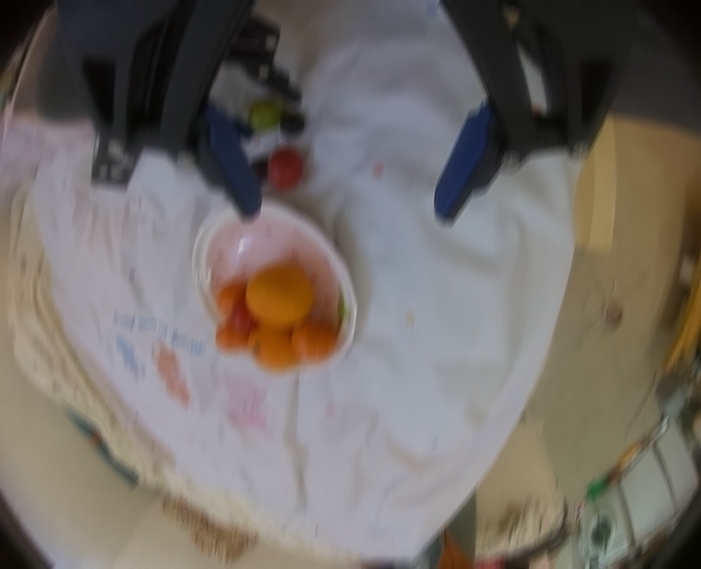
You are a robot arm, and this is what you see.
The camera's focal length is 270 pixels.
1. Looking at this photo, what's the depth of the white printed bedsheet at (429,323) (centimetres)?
About 22.4 cm
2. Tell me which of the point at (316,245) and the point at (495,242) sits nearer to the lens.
The point at (495,242)
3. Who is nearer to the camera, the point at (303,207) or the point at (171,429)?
The point at (303,207)
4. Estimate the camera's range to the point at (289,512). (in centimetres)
About 48.5 cm
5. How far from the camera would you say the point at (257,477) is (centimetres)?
About 47.2 cm
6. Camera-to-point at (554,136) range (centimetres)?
About 5.5 cm
